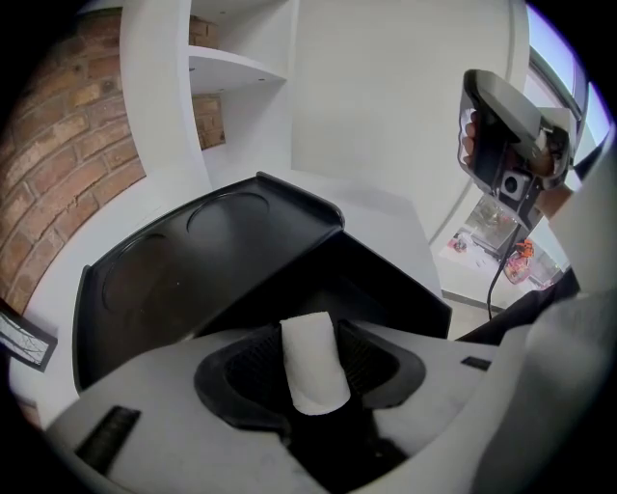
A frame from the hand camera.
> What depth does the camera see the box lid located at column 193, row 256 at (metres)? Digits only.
0.099
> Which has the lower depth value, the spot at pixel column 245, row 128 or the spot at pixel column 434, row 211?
spot at pixel column 245, row 128
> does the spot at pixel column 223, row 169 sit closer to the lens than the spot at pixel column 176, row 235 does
no
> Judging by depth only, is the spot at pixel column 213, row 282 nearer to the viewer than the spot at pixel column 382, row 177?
yes
